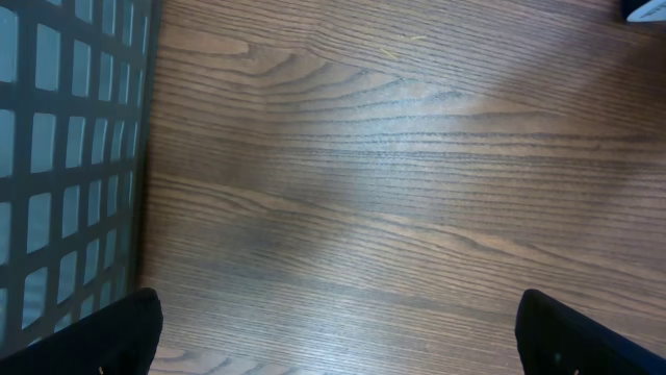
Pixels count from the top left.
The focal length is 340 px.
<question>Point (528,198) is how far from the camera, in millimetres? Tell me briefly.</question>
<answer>The camera sees point (528,198) at a depth of 312 millimetres.</answer>
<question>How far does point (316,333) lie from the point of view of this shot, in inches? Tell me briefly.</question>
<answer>The z-distance from the camera to point (316,333) is 12.6 inches.</answer>
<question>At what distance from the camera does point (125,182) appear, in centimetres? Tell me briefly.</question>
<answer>From the lens, point (125,182) is about 24.9 centimetres away.</answer>
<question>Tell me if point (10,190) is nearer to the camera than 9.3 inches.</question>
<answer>Yes.</answer>
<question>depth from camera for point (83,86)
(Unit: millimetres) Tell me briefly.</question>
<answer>The estimated depth of point (83,86) from the camera is 179 millimetres.</answer>
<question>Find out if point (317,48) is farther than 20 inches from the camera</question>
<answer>No.</answer>
